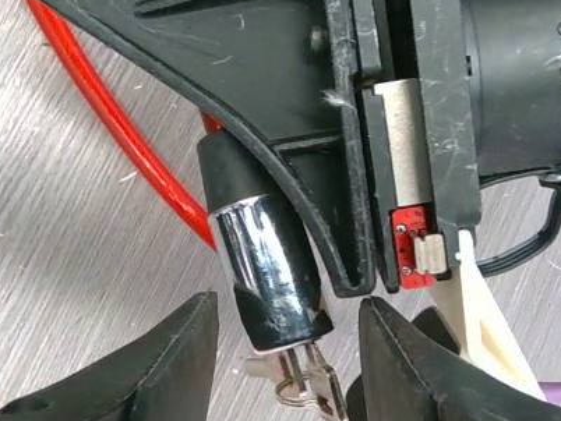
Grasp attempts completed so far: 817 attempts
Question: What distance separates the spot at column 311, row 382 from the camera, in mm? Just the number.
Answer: 147

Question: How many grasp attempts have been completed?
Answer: 817 attempts

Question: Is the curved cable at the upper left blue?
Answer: No, the cable is red.

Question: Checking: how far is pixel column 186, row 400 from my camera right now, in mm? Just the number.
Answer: 107

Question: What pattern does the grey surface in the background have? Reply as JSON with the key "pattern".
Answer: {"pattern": "fine streaks"}

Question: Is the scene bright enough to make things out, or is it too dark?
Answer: Bright enough

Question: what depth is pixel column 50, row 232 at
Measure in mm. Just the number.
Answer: 290

